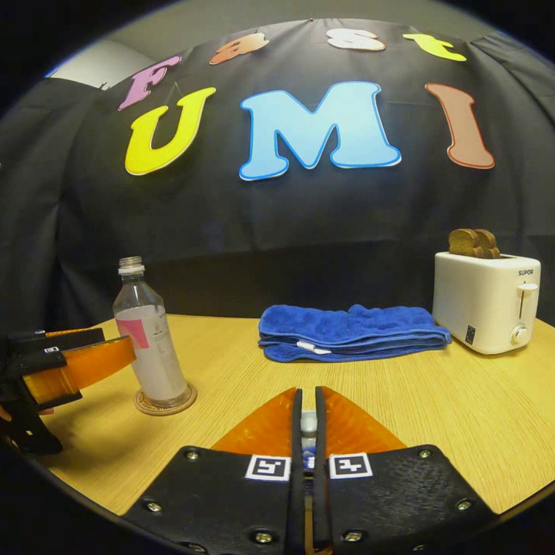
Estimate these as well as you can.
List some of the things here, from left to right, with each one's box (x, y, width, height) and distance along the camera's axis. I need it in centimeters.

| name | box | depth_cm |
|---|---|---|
| colorful letter cutout | [125, 87, 91, 89] | 53.3 |
| colorful letter cutout | [239, 82, 162, 98] | 46.3 |
| blue towel | [259, 304, 192, 58] | 41.8 |
| white toaster | [432, 252, 108, 103] | 28.5 |

